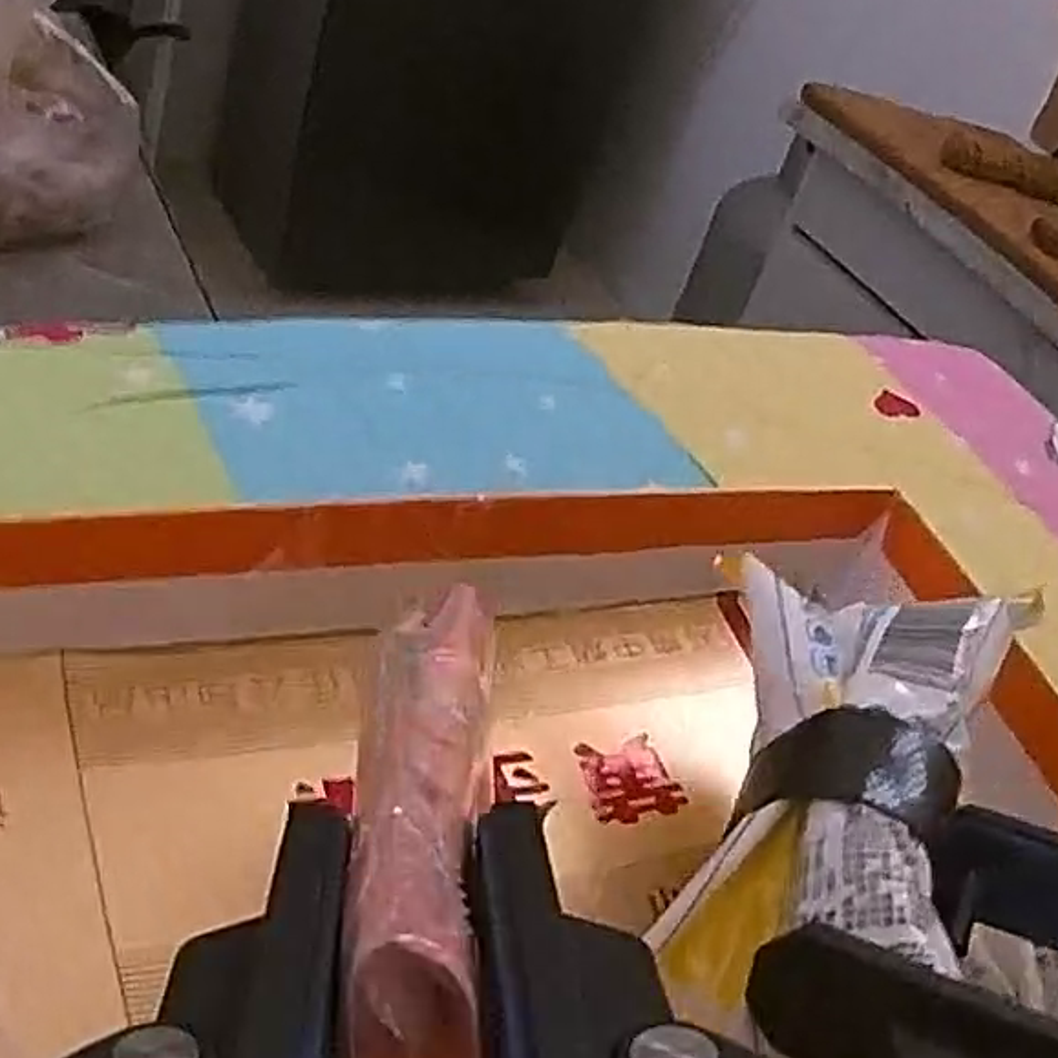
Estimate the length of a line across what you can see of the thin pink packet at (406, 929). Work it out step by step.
True size ≈ 1.1 cm
Edges: (344, 929), (470, 929)
Apparent size = 470 − 344 = 126 px
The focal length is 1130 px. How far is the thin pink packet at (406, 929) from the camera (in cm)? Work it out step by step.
Depth = focal length × true size / apparent size = 1130 × 1.1 / 126 = 9.9 cm
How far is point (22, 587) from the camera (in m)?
0.184
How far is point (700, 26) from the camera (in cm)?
182.9
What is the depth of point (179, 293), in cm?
85.6
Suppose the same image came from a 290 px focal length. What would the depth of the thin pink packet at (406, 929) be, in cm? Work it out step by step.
Depth = focal length × true size / apparent size = 290 × 1.1 / 126 = 2.5 cm
